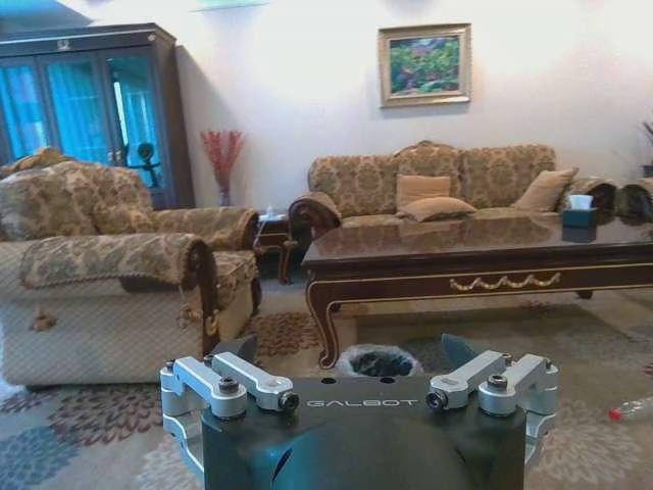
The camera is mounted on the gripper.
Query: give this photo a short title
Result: robot gripper in an ornate living room
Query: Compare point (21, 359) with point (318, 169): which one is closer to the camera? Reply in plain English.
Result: Point (21, 359), I think.
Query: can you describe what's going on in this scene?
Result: a robot gripper is pointing into a living room with patterned, old-fashioned sofas and a dark wooden table with gold trim. a framed picture hangs on the pale wall, and a tall dark cabinet with glass doors stands on the left. the floor is covered by a carpet with big flower-like patterns.
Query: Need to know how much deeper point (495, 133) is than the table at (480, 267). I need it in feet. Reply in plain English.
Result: Roughly 6.3 ft.
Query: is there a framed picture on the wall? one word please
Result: yes
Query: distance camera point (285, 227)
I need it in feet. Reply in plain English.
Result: The camera is 9.9 ft from point (285, 227).
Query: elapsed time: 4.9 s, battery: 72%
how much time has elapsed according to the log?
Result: the elapsed time is 4.9 s.
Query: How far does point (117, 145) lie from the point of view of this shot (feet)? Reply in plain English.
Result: About 11.0 ft.
